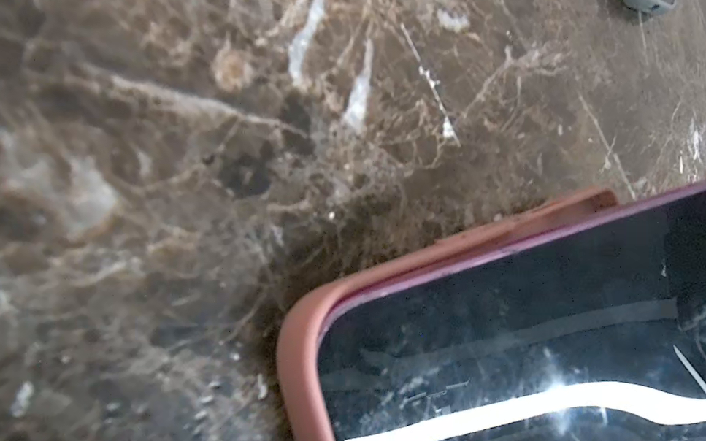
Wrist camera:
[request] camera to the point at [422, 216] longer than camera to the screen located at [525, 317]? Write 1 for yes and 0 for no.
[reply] 1
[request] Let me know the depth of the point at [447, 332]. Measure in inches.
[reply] 3.8 in
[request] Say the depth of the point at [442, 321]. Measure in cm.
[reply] 9.7 cm
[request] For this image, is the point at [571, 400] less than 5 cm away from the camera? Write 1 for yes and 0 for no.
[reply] 0
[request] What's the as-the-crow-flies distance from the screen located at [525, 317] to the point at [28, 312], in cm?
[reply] 8.8 cm
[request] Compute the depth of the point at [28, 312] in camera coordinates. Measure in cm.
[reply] 7.1 cm
